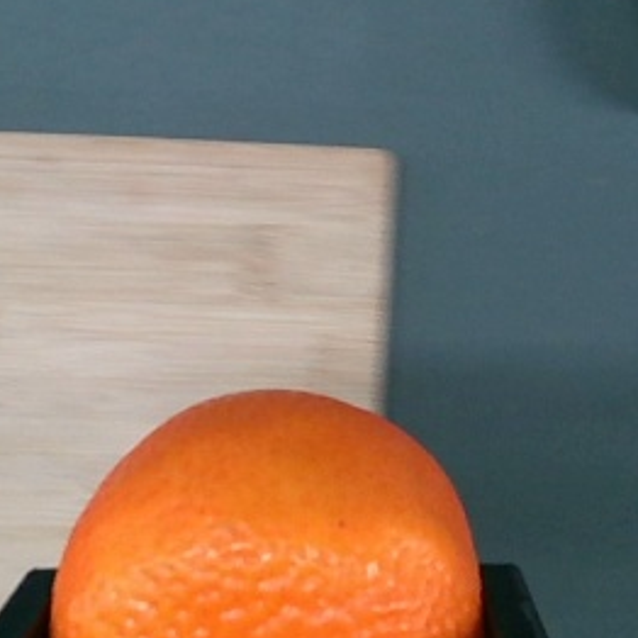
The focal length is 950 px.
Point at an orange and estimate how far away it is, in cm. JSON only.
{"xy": [266, 627], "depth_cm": 12.1}
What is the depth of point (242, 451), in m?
0.135
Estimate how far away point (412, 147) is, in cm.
43.8
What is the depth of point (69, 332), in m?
0.433
